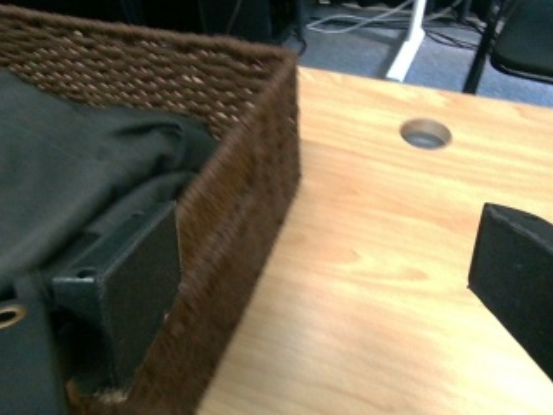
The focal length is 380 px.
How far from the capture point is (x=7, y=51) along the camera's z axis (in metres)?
0.365

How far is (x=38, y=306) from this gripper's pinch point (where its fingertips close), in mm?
72

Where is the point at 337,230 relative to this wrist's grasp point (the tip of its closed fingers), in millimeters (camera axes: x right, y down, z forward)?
(36, 12, 185)

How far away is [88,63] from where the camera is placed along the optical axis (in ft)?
1.090

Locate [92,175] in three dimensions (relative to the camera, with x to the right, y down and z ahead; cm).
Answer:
(-12.5, -2.2, 25.8)

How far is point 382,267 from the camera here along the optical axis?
0.272m

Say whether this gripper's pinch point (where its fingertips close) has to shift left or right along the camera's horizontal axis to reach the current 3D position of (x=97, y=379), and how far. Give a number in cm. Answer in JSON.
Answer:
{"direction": "left", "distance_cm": 4.4}

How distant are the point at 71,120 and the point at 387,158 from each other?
0.932 ft

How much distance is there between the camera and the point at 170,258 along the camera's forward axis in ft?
0.295

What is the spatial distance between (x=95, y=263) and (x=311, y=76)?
16.95 inches

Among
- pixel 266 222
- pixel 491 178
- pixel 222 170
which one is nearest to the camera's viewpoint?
pixel 222 170

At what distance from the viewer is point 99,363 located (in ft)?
0.217

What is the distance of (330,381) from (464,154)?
0.792 feet

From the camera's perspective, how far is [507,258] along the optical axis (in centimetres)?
8.1

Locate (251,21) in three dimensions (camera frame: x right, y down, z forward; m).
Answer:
(-0.101, -0.763, 1.540)

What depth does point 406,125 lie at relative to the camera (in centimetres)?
38.3

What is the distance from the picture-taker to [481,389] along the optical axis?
8.41 inches

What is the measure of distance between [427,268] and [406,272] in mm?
15

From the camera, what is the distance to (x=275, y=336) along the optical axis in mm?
244

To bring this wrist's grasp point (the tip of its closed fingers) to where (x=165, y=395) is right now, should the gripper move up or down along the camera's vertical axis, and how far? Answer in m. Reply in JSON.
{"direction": "down", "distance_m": 0.082}

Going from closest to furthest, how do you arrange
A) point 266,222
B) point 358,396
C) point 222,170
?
point 222,170 → point 358,396 → point 266,222

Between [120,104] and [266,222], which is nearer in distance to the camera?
[266,222]

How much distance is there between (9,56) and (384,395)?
0.439m

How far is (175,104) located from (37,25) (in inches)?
5.32

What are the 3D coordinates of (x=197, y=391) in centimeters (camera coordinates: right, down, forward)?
(-4.4, 10.5, 21.4)

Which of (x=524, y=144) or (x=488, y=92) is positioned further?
(x=488, y=92)
